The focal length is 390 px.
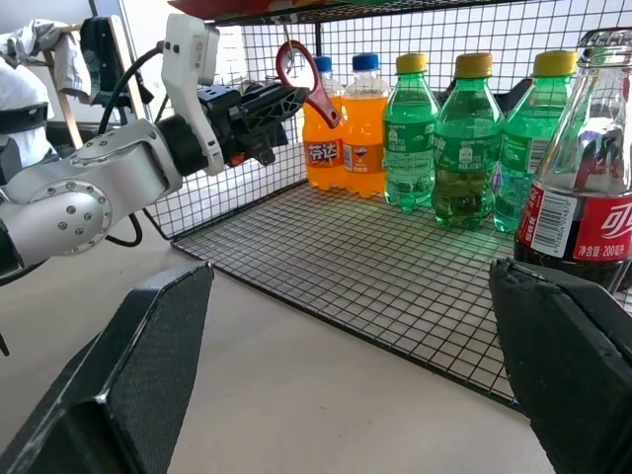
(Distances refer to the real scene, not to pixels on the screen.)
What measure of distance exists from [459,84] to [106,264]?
0.37 metres

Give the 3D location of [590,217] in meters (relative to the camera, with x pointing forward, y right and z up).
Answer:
(0.189, 0.136, 0.010)

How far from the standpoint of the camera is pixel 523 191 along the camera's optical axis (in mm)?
334

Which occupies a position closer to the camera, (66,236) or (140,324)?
(140,324)

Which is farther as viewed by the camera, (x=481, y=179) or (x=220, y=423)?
(x=481, y=179)

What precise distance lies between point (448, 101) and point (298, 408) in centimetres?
28.4

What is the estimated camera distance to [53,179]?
259mm

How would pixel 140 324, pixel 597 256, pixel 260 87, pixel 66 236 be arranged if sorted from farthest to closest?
pixel 260 87, pixel 66 236, pixel 597 256, pixel 140 324

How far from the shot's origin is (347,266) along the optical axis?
13.66 inches

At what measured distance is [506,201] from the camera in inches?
13.78

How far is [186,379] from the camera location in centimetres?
8.2

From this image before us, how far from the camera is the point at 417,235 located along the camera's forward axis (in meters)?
0.39

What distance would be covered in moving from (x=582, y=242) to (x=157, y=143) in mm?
276

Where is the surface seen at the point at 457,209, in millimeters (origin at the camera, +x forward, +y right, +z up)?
(373, 140, 26)

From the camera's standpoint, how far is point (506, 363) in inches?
3.47

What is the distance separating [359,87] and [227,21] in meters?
0.16

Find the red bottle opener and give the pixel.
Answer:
(303, 78)

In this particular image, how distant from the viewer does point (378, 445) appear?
0.648 ft
